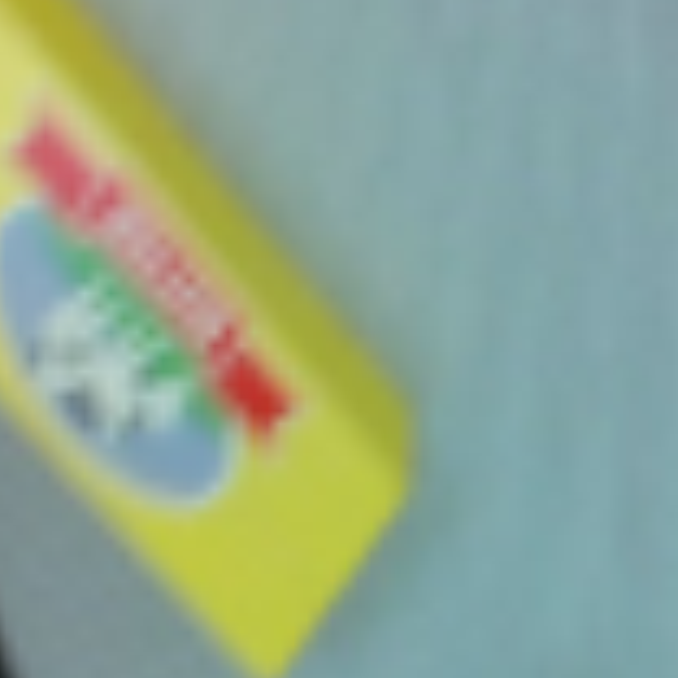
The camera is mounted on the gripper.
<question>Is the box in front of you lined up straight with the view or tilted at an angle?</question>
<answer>The box is tilted diagonally across the view.</answer>
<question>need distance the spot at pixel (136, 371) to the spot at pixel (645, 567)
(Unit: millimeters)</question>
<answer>81</answer>
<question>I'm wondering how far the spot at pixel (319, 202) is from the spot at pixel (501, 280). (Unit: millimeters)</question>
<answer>28</answer>
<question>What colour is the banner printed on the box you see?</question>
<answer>Red</answer>
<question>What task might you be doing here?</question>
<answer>Possibly handling a small box, but it's unclear</answer>
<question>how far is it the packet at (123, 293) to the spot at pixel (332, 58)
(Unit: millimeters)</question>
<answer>39</answer>
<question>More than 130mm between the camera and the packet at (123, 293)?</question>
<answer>yes</answer>
